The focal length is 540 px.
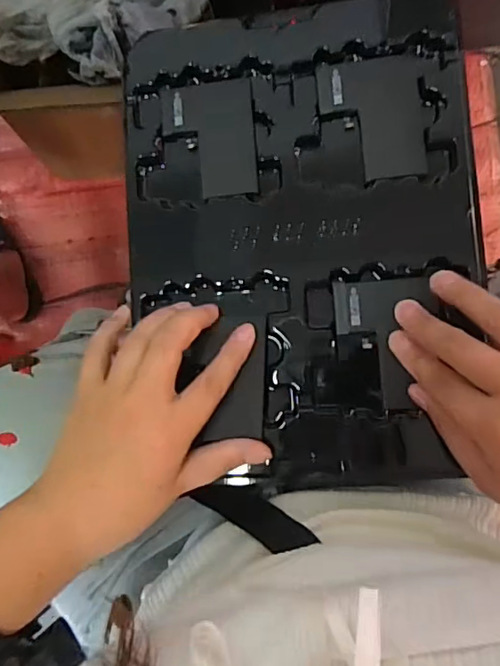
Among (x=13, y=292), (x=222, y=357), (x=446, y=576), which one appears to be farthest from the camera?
(x=13, y=292)

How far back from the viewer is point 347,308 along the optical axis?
330 millimetres

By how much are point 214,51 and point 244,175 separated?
0.08 metres

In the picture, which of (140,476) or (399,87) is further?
(399,87)

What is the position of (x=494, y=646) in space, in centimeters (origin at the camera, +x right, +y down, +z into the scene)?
(6.7, 8.7, 15.5)

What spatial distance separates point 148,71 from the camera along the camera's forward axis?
34.7 centimetres

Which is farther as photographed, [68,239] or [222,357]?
[68,239]

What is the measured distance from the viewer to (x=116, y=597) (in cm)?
41.8

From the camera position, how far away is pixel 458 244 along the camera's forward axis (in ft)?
1.05

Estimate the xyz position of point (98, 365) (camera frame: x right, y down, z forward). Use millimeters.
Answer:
(-88, 19, 312)

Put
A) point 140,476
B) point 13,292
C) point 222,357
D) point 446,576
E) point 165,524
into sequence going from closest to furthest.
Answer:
point 446,576
point 140,476
point 222,357
point 165,524
point 13,292

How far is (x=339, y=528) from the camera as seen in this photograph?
1.023 feet

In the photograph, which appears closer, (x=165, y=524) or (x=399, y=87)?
(x=399, y=87)

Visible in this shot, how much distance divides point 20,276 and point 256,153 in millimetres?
882

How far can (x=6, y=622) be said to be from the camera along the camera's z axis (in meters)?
0.27

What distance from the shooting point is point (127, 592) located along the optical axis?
42.0cm

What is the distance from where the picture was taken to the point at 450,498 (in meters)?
0.34

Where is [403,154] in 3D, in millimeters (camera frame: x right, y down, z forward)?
(93, -109, 331)

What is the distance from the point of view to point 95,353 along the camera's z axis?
312 millimetres

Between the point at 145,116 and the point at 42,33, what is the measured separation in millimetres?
574

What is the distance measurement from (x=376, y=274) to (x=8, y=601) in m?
0.27

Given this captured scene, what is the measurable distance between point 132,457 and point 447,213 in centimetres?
22.7

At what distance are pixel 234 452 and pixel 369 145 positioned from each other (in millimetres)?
203
